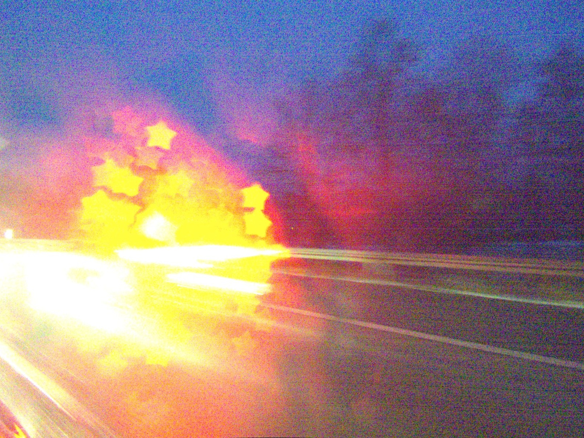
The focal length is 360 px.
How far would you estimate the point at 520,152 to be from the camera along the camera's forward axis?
38.6 metres

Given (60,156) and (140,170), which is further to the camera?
(140,170)

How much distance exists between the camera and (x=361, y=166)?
82.8 feet

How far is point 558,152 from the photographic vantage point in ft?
96.3

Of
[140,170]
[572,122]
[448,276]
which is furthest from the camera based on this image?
[140,170]

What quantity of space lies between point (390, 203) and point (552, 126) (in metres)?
16.1

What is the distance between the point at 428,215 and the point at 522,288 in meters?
19.7

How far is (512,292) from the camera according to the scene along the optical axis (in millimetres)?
7442

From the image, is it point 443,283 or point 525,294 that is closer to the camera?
point 525,294

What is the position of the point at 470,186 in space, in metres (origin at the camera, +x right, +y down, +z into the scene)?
(12.46, -2.21, 26.05)

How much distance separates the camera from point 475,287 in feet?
26.6

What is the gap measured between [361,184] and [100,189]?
138 ft

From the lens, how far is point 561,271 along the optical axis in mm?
7119

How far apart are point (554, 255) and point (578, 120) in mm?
26132

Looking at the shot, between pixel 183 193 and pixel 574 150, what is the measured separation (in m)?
54.7

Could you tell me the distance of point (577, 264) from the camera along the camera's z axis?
22.8 ft

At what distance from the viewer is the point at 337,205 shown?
1094 inches

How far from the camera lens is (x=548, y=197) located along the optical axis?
3830 cm

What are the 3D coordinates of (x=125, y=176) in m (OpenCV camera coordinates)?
(-28.66, -7.17, 61.33)

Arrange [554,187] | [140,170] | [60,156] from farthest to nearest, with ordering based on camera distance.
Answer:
1. [140,170]
2. [554,187]
3. [60,156]

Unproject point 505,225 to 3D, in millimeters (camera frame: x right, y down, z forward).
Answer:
(13939, 397, 24471)

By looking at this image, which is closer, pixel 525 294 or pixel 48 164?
pixel 48 164

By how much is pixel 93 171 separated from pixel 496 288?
52.1m
